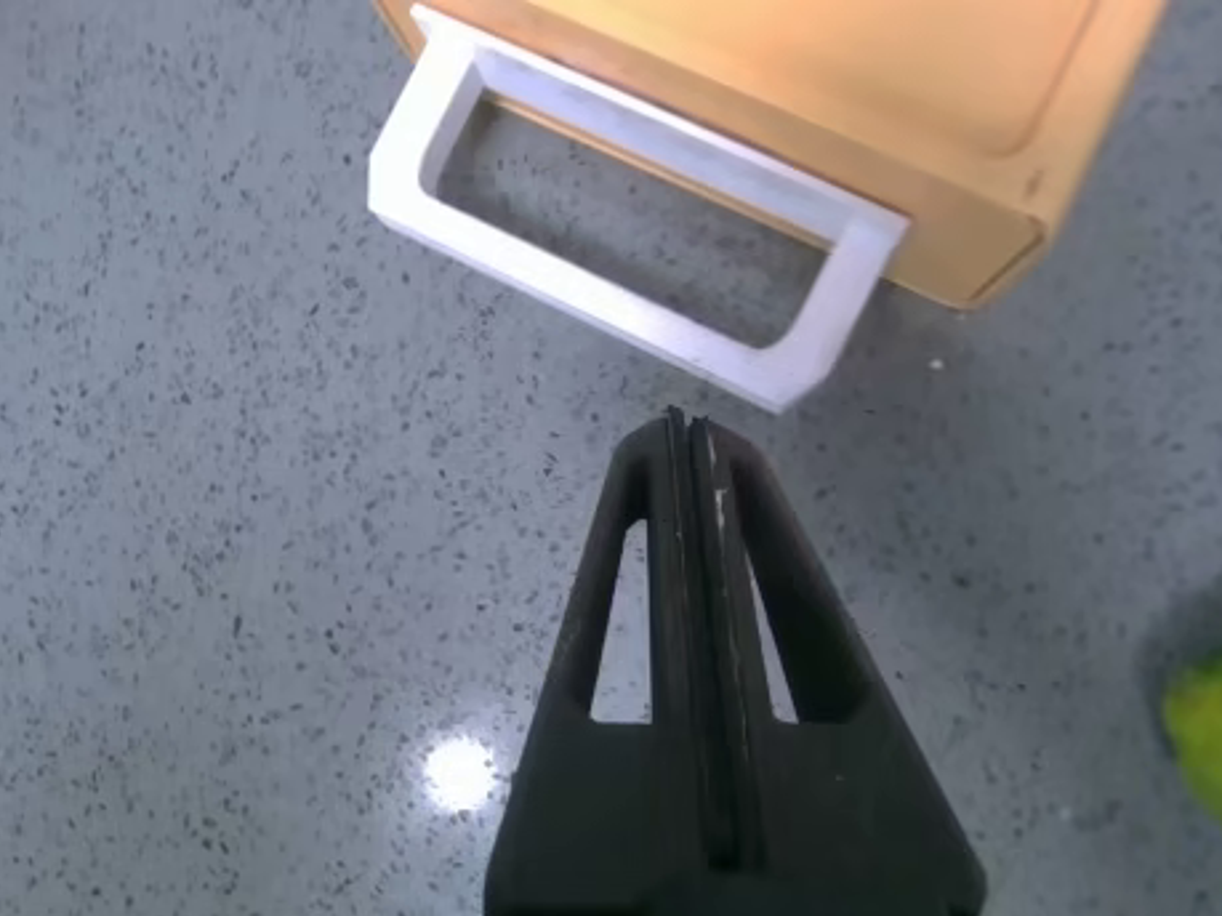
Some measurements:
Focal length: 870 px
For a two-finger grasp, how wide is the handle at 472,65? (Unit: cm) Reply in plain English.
The span of the handle at 472,65 from edge to edge is 5.8 cm.
